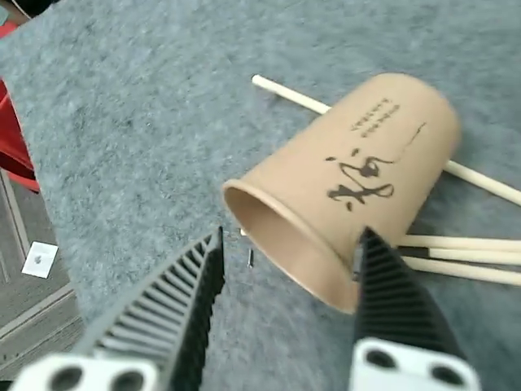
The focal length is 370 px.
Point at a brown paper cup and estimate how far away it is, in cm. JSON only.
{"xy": [364, 166], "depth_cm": 13.8}
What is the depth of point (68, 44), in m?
0.299
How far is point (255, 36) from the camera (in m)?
0.248
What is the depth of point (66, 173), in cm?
25.1
